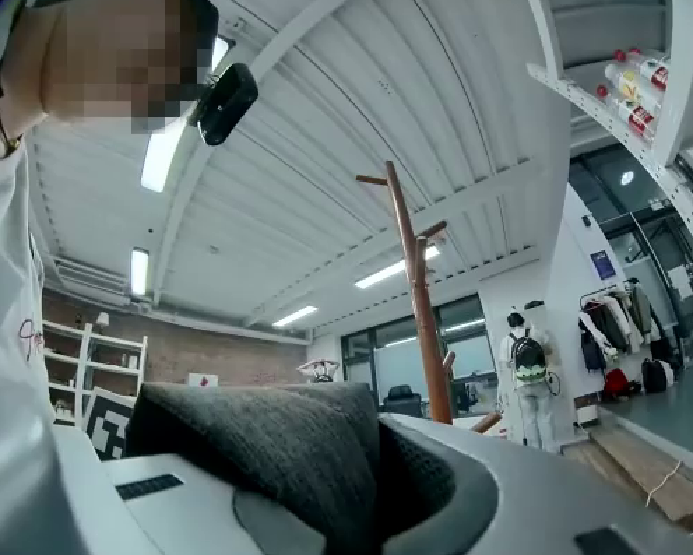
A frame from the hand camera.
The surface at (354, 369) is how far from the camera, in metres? ~4.62 m
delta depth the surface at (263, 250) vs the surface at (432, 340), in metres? ~2.42 m
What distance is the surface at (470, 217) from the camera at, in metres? ~2.33 m
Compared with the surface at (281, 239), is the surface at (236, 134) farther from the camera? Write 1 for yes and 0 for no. 0
